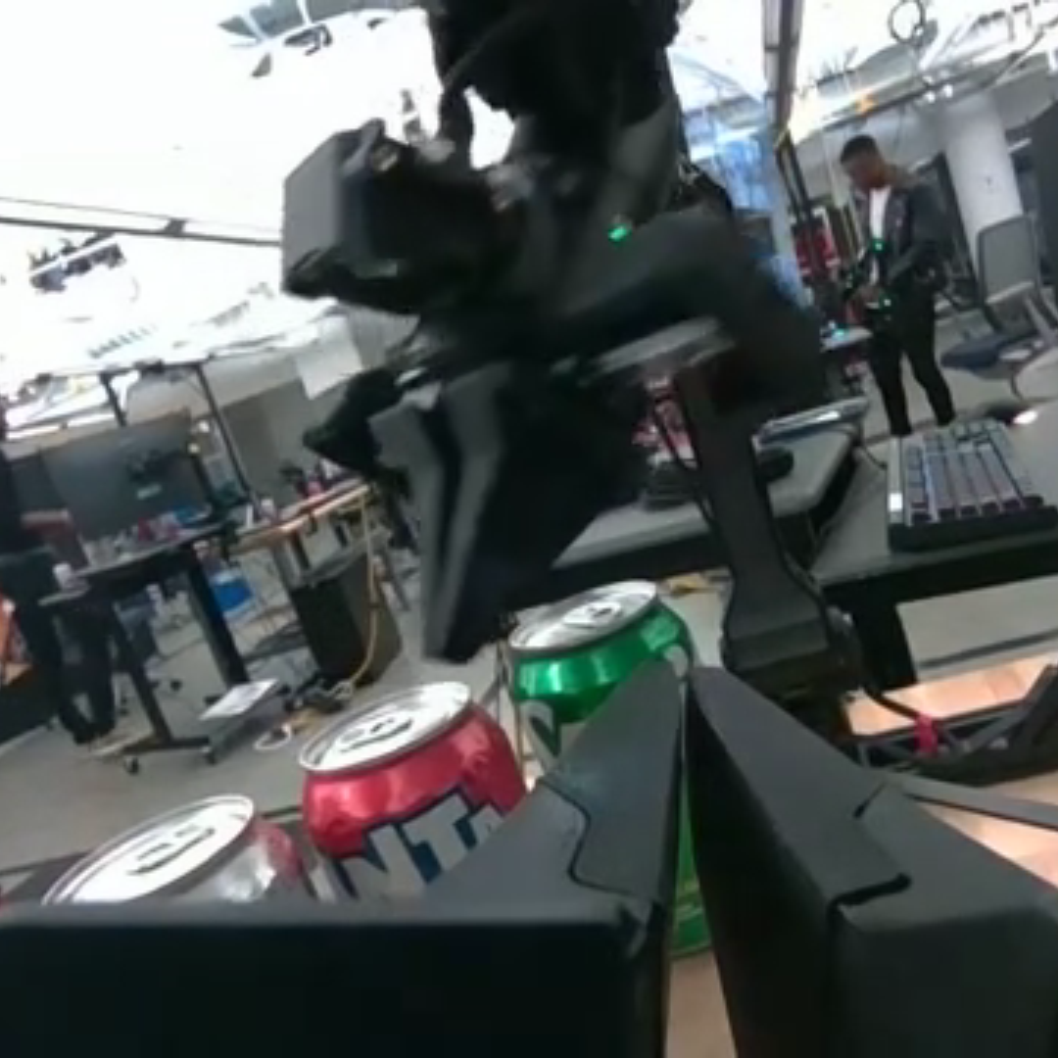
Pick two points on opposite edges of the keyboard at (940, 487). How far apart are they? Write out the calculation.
Real size ≈ 14.6 cm
Edges: (890, 497), (1026, 472)
Size in pixels = sqrt((1026 - 890)^2 + (497 - 472)^2) = 138 px
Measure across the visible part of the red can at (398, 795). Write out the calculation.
Real size ≈ 6.1 cm
Edges: (310, 840), (507, 741)
Size in pixels = sqrt((507 - 310)^2 + (840 - 741)^2) = 220 px
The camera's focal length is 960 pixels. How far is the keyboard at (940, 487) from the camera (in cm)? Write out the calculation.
Depth = focal length * real size / size in pixels = 960 * 14.6 / 138 = 101.6 cm
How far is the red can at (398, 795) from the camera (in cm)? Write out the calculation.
Depth = focal length * real size / size in pixels = 960 * 6.1 / 220 = 26.6 cm
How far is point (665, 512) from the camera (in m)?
1.116
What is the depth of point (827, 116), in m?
4.674
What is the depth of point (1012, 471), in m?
1.031
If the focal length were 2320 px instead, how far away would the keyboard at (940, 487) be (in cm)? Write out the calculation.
Depth = focal length * real size / size in pixels = 2320 * 14.6 / 138 = 245.4 cm
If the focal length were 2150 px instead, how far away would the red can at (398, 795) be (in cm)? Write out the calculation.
Depth = focal length * real size / size in pixels = 2150 * 6.1 / 220 = 59.6 cm
